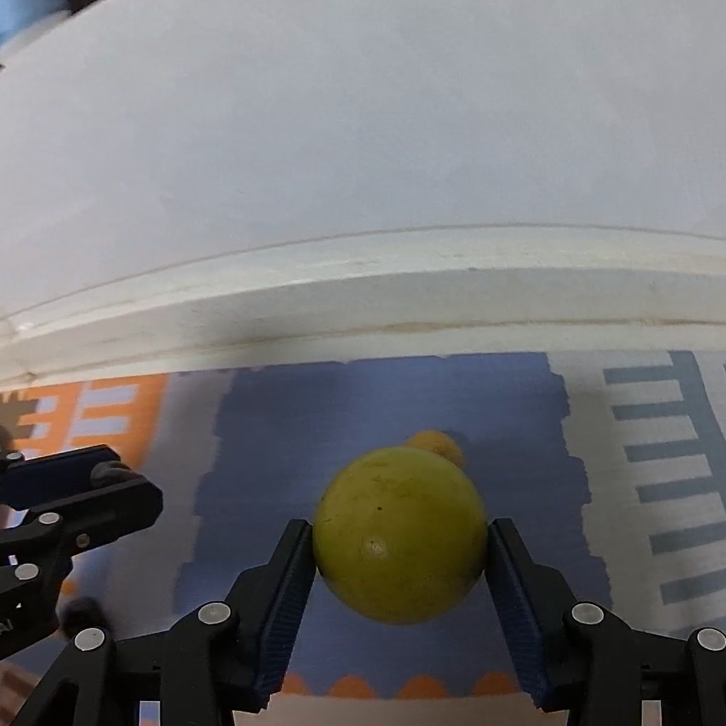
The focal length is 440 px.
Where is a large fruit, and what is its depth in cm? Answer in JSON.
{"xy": [401, 541], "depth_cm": 9.8}
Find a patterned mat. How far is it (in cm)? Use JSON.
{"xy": [716, 491], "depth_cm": 18.3}
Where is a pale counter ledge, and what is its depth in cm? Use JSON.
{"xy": [429, 305], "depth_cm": 26.2}
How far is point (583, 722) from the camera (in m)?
0.05
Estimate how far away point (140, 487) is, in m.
0.14
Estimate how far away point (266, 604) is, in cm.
8.0
